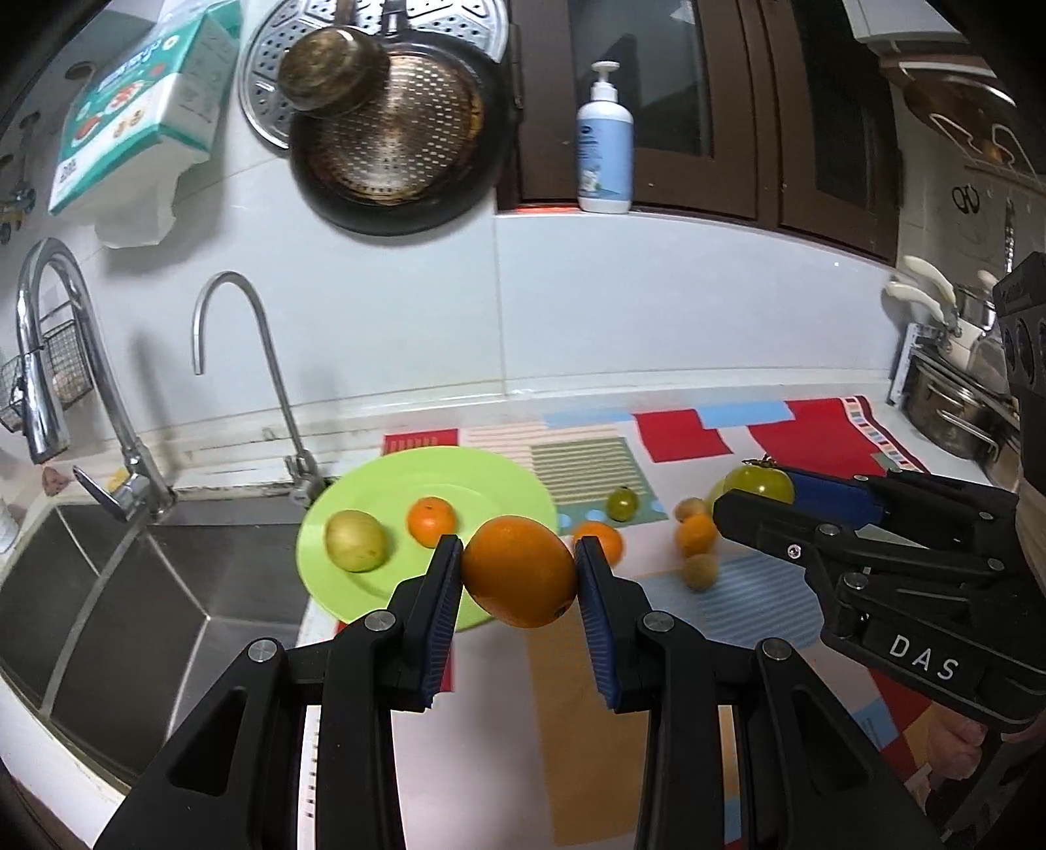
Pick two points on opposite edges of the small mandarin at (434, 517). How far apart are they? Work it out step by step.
Physical size ≈ 4.1 cm
Edge pixels: (410, 535), (451, 505)
Size in pixels = √((451 − 410)² + (535 − 505)²) = 51 px
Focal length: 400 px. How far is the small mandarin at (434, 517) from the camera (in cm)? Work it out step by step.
Depth = focal length × physical size / size in pixels = 400 × 4.1 / 51 = 32.2 cm
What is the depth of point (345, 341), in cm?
40.7
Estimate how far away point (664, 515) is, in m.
0.338
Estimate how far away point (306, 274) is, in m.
0.359
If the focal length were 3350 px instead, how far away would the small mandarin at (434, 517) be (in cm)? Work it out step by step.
Depth = focal length × physical size / size in pixels = 3350 × 4.1 / 51 = 269.3 cm
